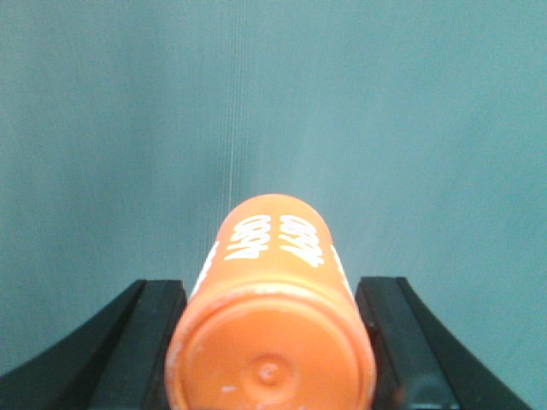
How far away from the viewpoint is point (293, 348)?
0.290 feet

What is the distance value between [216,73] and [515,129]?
223mm

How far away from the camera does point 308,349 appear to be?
88 millimetres

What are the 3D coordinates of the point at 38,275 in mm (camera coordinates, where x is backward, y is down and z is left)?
(-286, 60, 151)

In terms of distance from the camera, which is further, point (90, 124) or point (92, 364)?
point (90, 124)

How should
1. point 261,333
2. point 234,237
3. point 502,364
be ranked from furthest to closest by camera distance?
point 502,364 → point 234,237 → point 261,333

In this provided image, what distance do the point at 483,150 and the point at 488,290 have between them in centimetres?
10.0

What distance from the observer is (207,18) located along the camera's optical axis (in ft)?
1.026

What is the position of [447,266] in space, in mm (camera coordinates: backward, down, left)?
(-282, 53, -122)

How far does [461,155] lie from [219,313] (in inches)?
10.65

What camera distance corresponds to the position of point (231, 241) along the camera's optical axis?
122mm

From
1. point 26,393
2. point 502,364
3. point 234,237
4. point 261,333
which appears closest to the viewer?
point 26,393

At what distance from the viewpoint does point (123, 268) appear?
28.5 cm

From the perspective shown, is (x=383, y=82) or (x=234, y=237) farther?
(x=383, y=82)

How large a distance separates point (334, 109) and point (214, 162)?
0.095 m

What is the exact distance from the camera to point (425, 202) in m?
0.302

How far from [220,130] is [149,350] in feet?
0.770

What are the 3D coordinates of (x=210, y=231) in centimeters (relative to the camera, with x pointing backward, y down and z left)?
(-28.1, 3.1, 3.5)

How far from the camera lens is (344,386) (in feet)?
0.287

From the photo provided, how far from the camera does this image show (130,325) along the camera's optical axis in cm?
9.2

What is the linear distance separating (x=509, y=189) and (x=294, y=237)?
25.0 centimetres

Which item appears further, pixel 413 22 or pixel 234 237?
pixel 413 22

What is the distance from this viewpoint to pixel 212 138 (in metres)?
0.305
